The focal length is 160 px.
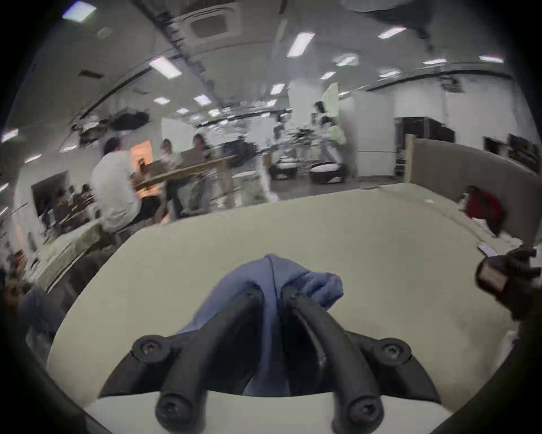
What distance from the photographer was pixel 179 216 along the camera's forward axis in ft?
7.172

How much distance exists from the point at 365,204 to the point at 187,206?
235.2 cm

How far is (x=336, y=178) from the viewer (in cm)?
268.7

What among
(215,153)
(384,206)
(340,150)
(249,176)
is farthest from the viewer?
(340,150)

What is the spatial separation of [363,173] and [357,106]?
1.323 meters

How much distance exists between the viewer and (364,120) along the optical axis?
7.606ft

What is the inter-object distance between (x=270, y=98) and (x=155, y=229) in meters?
8.127

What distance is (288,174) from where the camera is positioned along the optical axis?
347.1 cm

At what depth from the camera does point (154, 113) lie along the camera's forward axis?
5314 millimetres

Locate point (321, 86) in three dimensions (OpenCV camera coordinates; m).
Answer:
(1.793, -4.683, 4.302)

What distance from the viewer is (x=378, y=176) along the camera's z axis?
9.180ft

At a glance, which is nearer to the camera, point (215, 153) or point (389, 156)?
point (215, 153)

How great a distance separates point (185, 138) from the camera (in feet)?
21.042

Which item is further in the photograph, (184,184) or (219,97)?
(219,97)

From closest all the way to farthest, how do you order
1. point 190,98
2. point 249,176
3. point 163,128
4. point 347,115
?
point 249,176, point 347,115, point 163,128, point 190,98

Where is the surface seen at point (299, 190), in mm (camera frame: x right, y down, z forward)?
(480, -465, 2679)

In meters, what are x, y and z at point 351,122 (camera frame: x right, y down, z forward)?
(1.538, -1.840, 2.525)

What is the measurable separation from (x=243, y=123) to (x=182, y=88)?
138.09 inches

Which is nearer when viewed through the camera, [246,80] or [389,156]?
[389,156]

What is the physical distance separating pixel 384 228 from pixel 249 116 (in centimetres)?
803.0

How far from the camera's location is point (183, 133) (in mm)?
6326

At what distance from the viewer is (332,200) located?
0.807 metres

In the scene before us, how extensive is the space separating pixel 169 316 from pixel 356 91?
11.757ft
